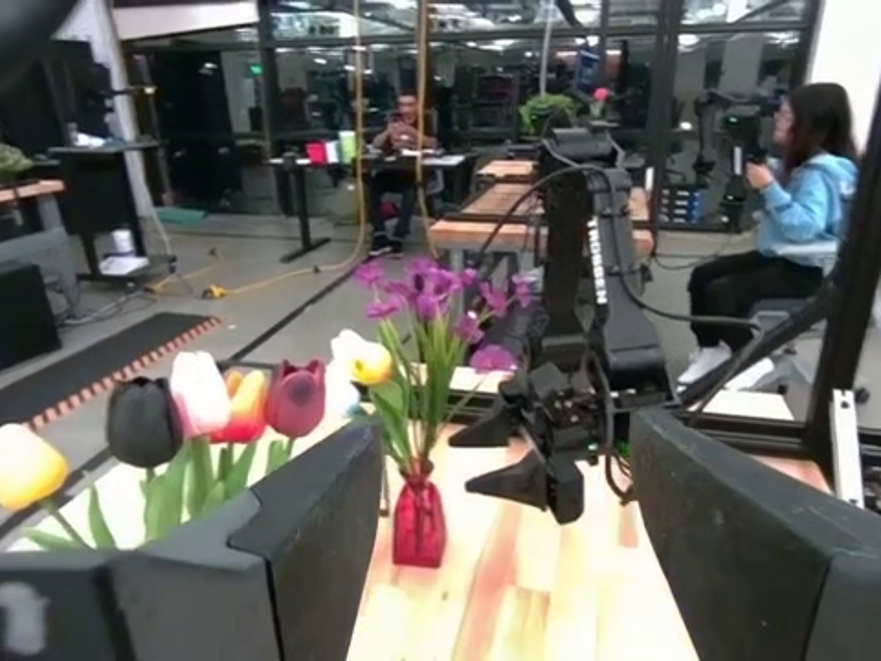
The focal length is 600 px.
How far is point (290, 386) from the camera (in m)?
0.344
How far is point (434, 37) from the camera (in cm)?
449.1
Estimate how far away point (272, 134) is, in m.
4.970
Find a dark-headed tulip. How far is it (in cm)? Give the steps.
Position in the image: (145, 437)
Endpoints: (143, 377), (143, 467)
Size in pixels = 467 - 377 = 90 px
True size ≈ 4.5 cm
Depth = focal length · true size / size in pixels = 600 · 4.5 / 90 = 30.0 cm
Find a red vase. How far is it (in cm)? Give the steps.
Position in the image: (419, 516)
Endpoints: (393, 520), (445, 520)
Size in pixels = 445 - 393 = 52 px
True size ≈ 5.4 cm
Depth = focal length · true size / size in pixels = 600 · 5.4 / 52 = 62.3 cm
